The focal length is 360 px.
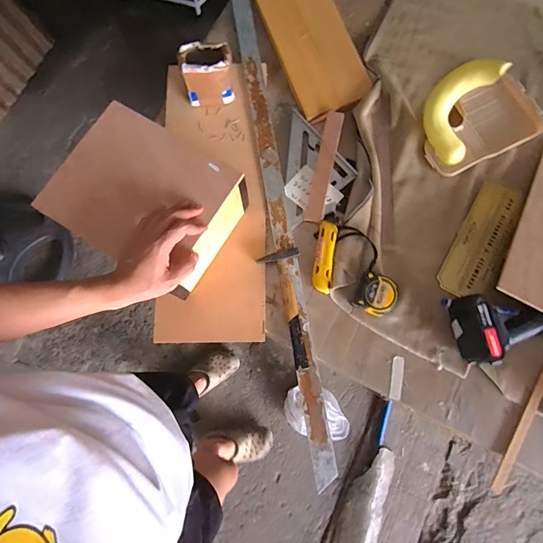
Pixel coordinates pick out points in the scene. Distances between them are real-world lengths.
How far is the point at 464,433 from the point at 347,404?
0.762m

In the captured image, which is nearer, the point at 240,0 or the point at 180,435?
the point at 180,435

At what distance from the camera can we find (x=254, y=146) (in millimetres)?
690

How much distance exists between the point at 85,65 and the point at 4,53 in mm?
303

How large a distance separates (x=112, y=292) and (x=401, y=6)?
2.667ft

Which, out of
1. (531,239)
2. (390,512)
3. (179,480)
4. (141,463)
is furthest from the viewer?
(390,512)

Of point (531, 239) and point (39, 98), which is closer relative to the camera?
point (531, 239)

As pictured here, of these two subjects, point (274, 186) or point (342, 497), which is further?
point (342, 497)

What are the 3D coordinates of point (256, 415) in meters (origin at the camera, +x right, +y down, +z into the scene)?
(-0.057, 0.531, 1.325)

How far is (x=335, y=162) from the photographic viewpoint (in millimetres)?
674

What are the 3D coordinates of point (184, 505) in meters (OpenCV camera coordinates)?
(-0.116, 0.311, 0.479)

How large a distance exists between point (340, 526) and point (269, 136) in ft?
4.201

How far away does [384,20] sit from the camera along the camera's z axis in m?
0.757

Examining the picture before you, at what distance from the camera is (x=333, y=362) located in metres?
0.615

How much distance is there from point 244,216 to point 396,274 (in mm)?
296

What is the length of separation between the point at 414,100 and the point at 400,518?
1.317 m

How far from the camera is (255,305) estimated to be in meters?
0.629

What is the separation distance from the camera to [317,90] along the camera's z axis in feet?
2.297

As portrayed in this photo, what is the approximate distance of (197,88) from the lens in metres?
0.669

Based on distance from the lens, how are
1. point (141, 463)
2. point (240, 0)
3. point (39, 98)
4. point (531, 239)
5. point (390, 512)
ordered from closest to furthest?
point (141, 463) → point (531, 239) → point (240, 0) → point (390, 512) → point (39, 98)

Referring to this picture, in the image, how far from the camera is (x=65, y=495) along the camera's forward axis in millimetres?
280

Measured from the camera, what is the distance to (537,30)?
0.729m

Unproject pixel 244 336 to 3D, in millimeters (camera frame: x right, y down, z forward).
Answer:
(-46, 112, 619)
